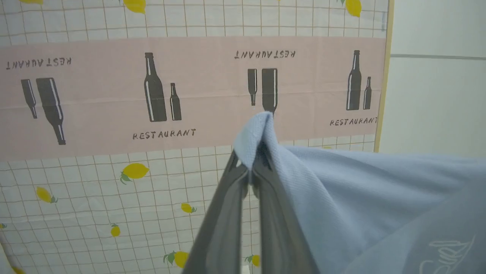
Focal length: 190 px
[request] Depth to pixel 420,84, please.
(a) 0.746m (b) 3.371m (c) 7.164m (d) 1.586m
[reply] (a)
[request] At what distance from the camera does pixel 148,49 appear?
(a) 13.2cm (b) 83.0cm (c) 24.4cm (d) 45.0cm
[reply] (d)
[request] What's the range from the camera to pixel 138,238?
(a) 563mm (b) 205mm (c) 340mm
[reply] (a)
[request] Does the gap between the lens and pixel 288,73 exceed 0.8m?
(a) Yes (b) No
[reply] (b)
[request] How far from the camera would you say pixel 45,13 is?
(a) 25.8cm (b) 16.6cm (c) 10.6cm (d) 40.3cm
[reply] (d)
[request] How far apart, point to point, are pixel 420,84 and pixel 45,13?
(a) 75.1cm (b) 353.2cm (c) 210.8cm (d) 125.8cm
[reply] (d)
